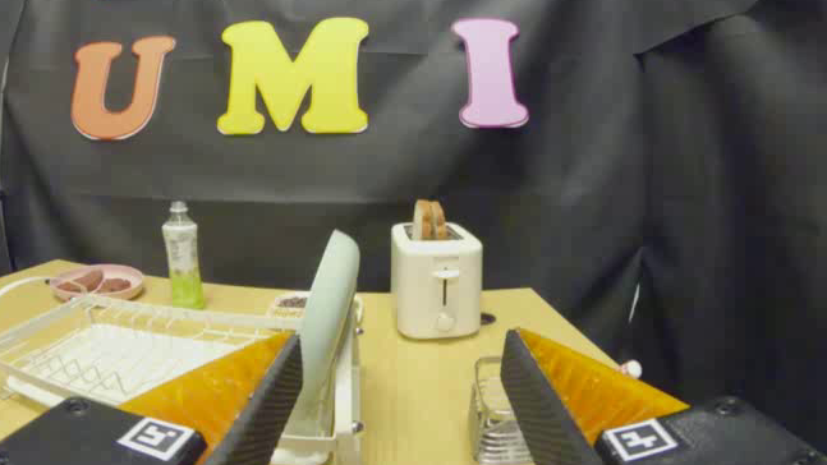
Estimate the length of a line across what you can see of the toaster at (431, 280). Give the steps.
True span ≈ 12.3 cm
Endpoints: (393, 280), (481, 280)
Apparent span = 481 − 393 = 88 px
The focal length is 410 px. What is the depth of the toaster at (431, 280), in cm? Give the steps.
Depth = focal length × true span ÷ apparent span = 410 × 12.3 ÷ 88 = 57.3 cm
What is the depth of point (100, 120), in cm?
81.9
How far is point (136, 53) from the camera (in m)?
0.839
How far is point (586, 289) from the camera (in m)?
0.938
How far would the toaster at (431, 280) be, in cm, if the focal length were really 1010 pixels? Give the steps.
Depth = focal length × true span ÷ apparent span = 1010 × 12.3 ÷ 88 = 141.2 cm
